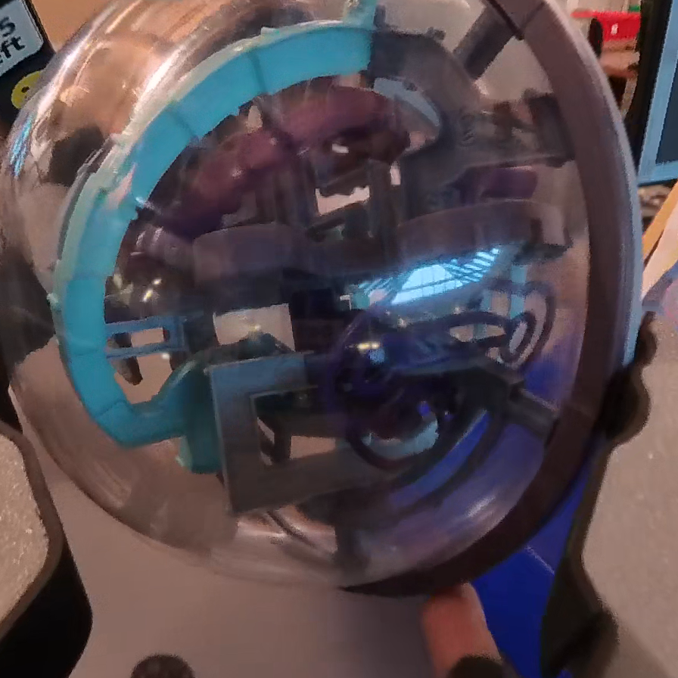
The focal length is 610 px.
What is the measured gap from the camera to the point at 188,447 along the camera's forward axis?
0.114 metres

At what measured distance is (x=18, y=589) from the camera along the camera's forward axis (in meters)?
0.065

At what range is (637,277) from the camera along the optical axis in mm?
108

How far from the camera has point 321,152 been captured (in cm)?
11.1

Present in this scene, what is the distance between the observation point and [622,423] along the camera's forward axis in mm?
104

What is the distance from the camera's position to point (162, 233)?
0.367 feet

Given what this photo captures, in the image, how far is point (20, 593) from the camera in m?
0.065

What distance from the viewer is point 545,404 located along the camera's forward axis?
0.365 ft
